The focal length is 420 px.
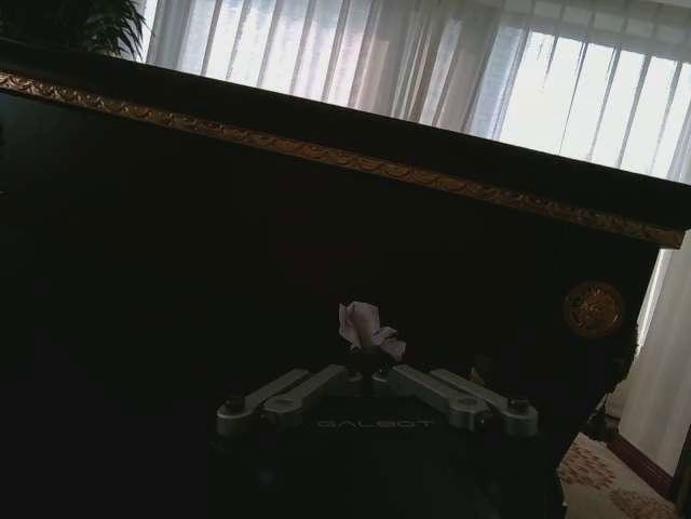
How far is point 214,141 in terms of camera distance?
320 millimetres

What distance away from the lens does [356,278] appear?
32.9 cm

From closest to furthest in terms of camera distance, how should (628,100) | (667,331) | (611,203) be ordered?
1. (611,203)
2. (667,331)
3. (628,100)

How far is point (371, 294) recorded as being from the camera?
1.088 feet

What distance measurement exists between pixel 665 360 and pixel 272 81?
8.376ft

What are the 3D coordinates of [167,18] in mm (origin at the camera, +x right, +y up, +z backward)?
(-1113, 1559, -2698)

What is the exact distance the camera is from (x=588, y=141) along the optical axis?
251.8cm

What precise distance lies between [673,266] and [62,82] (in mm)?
2424

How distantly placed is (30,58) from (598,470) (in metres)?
2.282

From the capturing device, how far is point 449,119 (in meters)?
2.578

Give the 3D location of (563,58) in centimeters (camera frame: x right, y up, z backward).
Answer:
(133.2, 121.3, -251.5)

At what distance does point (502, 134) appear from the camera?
8.309 ft

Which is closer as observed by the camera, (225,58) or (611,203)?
(611,203)

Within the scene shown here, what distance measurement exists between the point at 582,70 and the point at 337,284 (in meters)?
2.852

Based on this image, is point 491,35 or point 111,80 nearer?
point 111,80

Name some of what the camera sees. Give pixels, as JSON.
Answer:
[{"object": "small crumpled white wad", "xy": [367, 328]}]

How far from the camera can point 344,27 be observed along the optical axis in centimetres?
258.7

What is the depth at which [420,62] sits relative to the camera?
2563 millimetres
